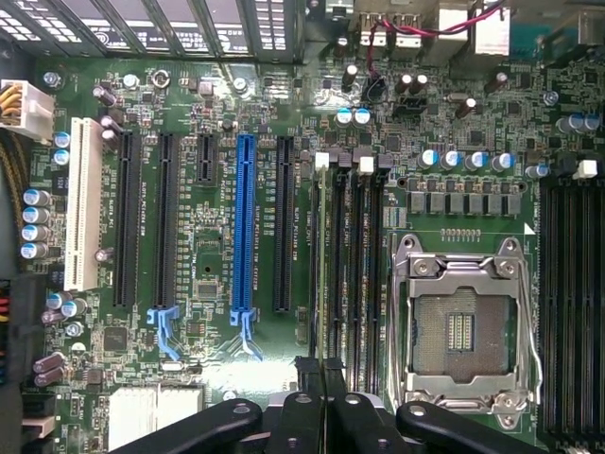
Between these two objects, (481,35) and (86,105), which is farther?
(86,105)

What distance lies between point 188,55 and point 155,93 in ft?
0.088

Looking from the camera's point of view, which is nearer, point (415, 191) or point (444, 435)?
point (444, 435)

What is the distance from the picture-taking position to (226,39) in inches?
7.12

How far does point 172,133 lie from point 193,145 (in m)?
0.013

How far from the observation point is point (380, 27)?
18.8 cm

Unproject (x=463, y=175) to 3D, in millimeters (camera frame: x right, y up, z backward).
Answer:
(88, 30, -202)

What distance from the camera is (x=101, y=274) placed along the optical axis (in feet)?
0.640

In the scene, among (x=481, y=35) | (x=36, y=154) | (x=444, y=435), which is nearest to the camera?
(x=444, y=435)

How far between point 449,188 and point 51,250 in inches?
8.43

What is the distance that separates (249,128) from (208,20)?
5.4 centimetres

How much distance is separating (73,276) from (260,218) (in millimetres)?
96

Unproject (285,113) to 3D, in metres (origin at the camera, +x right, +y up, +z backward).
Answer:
(-0.009, 0.063, -0.201)

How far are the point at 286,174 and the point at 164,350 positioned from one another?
0.107m

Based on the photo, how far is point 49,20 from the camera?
0.550ft

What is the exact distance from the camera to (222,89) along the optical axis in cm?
20.0

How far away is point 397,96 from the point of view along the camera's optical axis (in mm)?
201

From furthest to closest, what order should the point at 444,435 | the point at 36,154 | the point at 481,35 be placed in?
the point at 36,154, the point at 481,35, the point at 444,435

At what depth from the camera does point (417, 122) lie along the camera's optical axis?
0.202m

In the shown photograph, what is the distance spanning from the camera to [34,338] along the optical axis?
0.600ft

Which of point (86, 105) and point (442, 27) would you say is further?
point (86, 105)

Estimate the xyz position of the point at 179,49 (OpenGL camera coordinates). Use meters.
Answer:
(-0.063, 0.094, -0.191)

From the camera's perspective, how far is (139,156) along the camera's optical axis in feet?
0.646
